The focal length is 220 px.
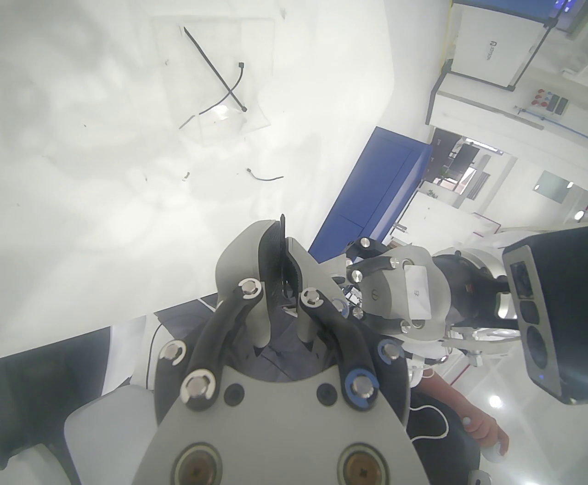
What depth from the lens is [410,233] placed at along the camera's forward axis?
6.852 metres

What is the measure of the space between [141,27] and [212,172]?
14.5 cm

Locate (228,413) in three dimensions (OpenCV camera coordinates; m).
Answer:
(-0.015, 0.043, 0.054)

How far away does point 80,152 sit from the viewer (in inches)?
6.30

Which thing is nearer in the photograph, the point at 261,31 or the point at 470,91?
the point at 261,31

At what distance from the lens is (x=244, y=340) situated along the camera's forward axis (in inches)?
3.29

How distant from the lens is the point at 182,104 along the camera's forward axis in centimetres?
20.1

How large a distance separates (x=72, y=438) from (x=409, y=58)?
326.9cm

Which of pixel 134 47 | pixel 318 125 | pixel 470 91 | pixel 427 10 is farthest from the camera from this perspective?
pixel 470 91

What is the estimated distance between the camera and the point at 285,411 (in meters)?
0.054

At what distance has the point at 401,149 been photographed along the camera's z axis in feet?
2.205

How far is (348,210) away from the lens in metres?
0.736

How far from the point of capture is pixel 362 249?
0.168 meters

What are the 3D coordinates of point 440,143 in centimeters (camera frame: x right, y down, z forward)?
(366.2, -233.6, 502.9)

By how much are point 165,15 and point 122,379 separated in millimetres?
1029

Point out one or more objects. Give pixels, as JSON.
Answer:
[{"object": "clear flat tray", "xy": [258, 114]}, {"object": "black zip tie", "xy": [283, 227]}]

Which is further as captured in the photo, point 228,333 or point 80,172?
point 80,172

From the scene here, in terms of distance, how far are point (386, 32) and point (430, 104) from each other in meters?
4.493
